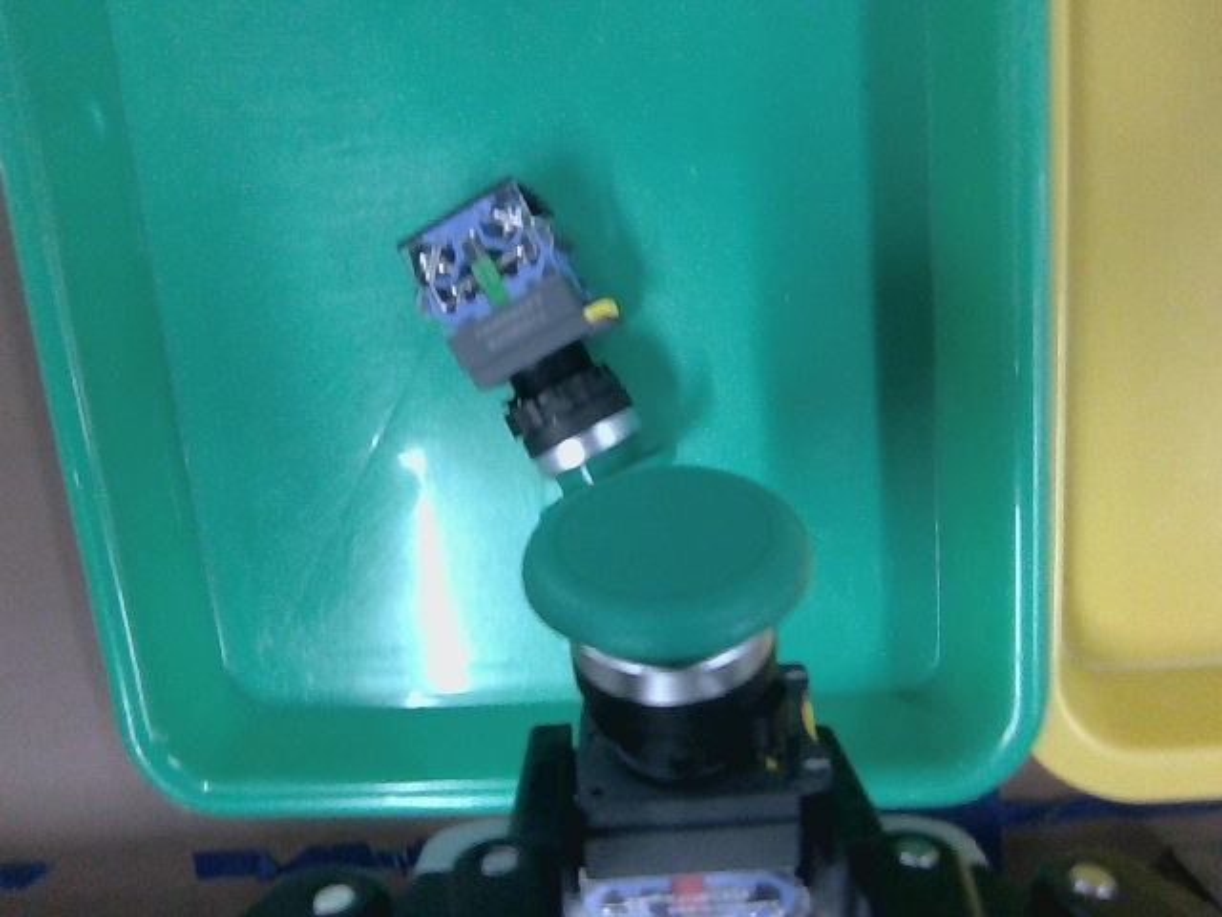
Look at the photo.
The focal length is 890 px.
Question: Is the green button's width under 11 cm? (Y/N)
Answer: Y.

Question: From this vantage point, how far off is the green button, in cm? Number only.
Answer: 13.2

